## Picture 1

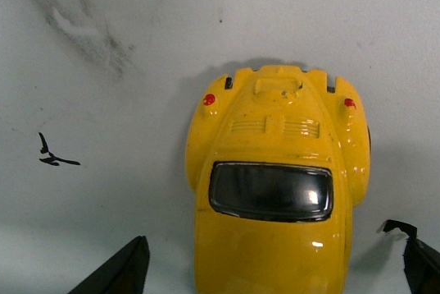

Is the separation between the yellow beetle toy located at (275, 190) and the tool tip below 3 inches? yep
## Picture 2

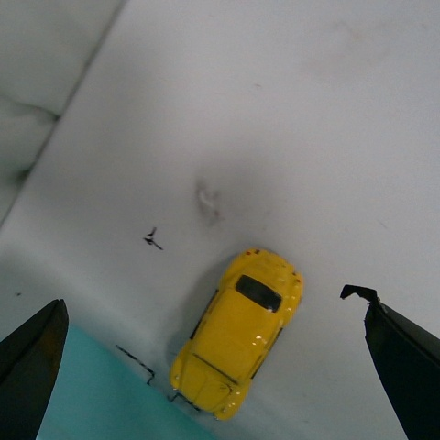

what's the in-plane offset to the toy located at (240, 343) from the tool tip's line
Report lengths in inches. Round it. right 1 and down 3
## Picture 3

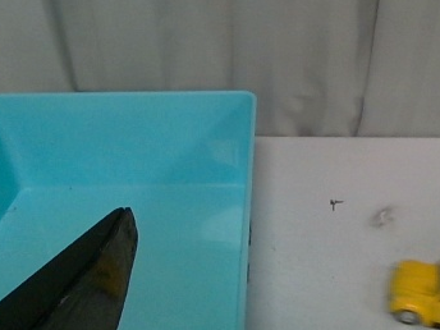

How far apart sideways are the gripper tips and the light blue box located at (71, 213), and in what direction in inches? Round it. left 8
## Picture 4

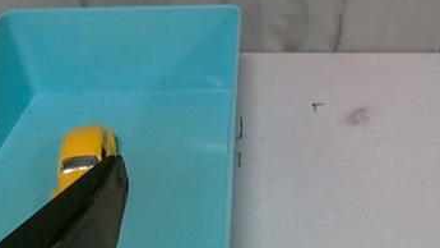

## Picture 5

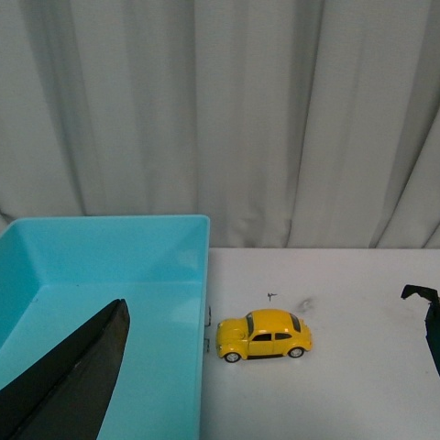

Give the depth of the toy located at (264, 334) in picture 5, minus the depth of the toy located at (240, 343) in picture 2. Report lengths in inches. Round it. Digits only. 8
